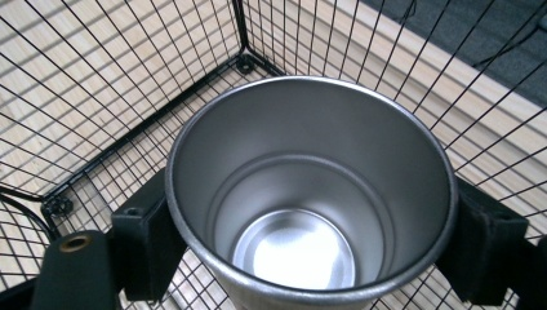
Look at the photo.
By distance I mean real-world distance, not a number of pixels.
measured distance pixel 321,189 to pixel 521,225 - 0.074m
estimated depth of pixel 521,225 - 0.057m
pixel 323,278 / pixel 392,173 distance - 0.050m
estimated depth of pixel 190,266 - 0.185m
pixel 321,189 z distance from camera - 0.125m
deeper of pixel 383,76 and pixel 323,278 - pixel 383,76
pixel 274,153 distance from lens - 0.117m
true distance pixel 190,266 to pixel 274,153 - 0.115m
